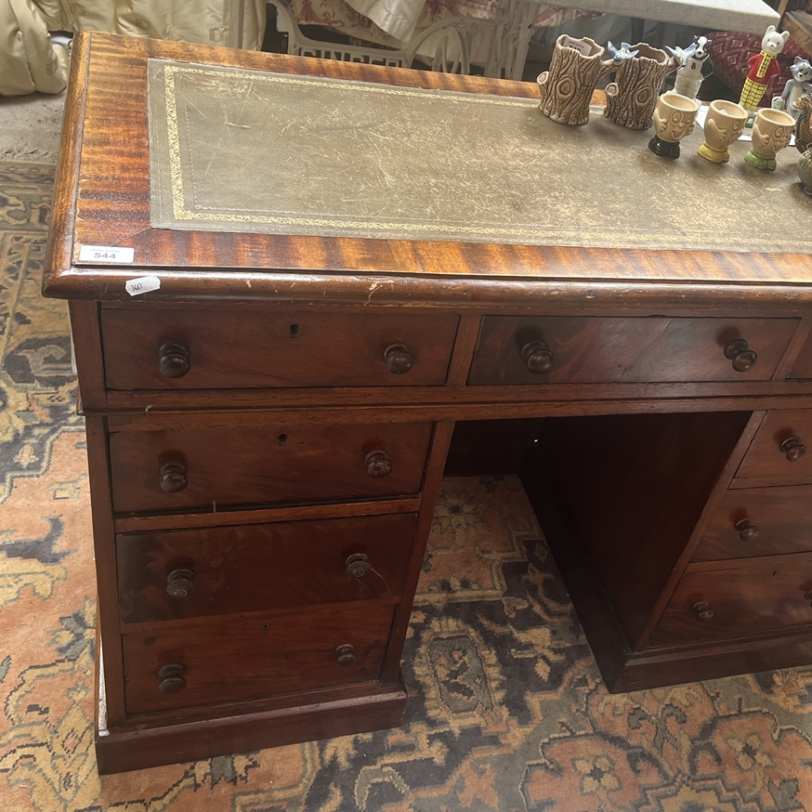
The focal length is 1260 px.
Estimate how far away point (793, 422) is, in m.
1.598
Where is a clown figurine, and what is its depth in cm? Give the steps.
Pixel: (762, 68)
Opposite edges: (750, 118), (775, 27)
Apparent size = √((775 − 750)² + (118 − 27)²) = 94 px
True size ≈ 13.3 cm
Depth = focal length × true size ÷ apparent size = 1260 × 13.3 ÷ 94 = 178.3 cm
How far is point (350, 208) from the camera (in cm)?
134.4
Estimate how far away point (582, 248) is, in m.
1.386
